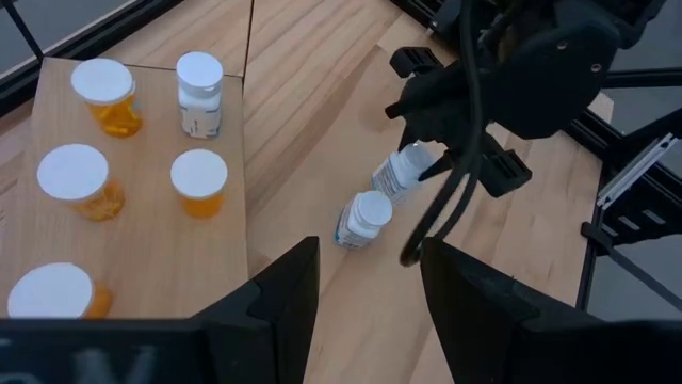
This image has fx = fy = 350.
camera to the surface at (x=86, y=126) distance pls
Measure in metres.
0.34

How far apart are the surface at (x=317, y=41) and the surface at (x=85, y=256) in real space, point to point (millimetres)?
421

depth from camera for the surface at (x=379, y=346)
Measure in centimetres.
40

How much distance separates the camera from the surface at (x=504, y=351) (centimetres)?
6

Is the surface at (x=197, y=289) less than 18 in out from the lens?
Yes

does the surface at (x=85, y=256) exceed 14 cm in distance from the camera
Yes

